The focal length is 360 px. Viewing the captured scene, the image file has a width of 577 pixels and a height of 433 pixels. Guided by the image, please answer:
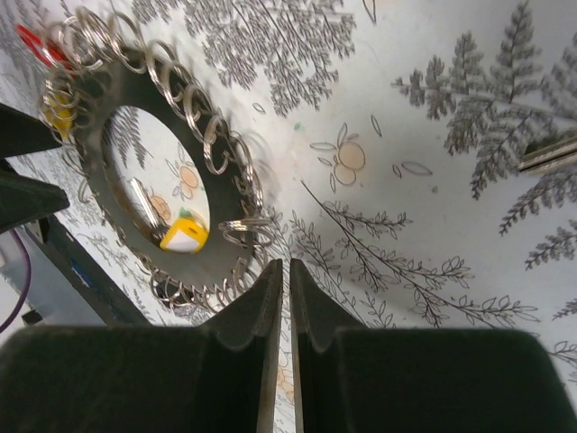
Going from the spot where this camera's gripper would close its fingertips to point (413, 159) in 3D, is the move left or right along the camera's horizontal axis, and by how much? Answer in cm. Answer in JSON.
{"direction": "right", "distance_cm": 3.9}

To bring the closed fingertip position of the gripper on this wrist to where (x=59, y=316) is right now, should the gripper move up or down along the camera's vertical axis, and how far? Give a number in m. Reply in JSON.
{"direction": "down", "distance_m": 0.142}

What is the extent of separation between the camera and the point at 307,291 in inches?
4.09

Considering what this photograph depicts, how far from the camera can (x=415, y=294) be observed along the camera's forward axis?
131 mm

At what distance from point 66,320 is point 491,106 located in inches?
26.58

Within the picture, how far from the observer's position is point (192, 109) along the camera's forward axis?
0.481 feet

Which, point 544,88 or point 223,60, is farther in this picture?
point 223,60

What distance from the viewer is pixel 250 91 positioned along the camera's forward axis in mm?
133

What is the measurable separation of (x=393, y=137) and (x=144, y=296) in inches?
10.28

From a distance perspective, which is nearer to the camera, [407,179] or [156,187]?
[407,179]

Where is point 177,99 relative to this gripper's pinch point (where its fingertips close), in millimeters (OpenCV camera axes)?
(-46, -70, 1)

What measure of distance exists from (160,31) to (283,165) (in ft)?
0.250

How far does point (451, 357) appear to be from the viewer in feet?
0.105

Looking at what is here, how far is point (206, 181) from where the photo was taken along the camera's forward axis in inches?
6.55

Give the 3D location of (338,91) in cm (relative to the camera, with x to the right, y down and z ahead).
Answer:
(1.6, -4.1, 11.2)

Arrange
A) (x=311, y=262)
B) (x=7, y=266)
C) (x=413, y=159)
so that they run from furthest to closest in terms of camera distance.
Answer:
(x=7, y=266) > (x=311, y=262) > (x=413, y=159)

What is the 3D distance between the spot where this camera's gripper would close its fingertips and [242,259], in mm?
37

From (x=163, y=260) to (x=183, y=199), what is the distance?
0.184 feet

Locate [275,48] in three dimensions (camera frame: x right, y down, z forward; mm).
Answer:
(-4, -57, 118)

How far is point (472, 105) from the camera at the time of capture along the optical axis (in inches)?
3.60

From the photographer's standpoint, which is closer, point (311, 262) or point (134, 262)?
point (311, 262)

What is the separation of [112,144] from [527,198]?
0.693ft

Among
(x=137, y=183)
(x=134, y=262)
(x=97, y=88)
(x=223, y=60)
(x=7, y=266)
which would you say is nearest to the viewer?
(x=223, y=60)

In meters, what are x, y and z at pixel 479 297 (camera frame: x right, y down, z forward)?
(0.063, 0.025, 0.116)

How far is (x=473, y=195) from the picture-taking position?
102 millimetres

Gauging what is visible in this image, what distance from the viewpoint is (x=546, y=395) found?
0.030 meters

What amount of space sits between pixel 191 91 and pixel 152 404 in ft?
0.442
